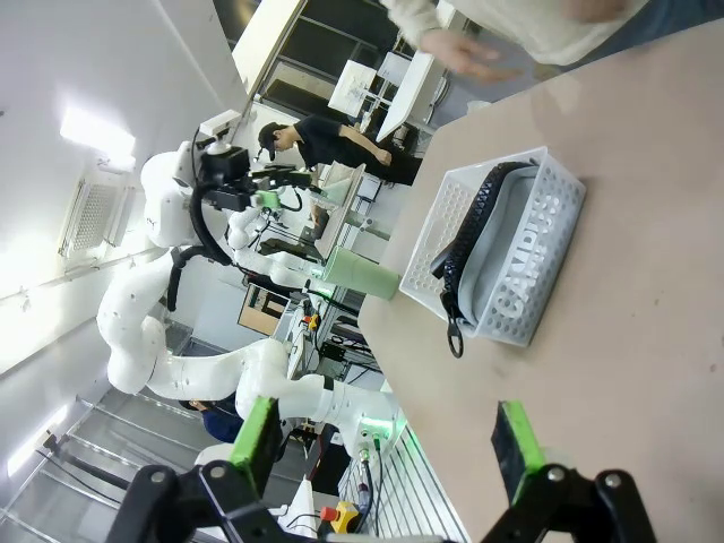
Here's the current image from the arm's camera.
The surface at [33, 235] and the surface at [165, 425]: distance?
Roughly 2.62 metres.

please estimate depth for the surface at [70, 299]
The depth is 2.85 metres.

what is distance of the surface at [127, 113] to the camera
About 2.67 metres.

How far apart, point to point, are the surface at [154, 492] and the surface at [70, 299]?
I get 3.67 metres.

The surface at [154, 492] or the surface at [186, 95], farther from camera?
The farther one is the surface at [186, 95].

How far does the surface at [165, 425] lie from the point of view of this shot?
3.91 metres.

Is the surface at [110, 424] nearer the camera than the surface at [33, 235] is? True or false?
False

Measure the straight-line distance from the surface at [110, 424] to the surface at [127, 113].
~3.06 metres

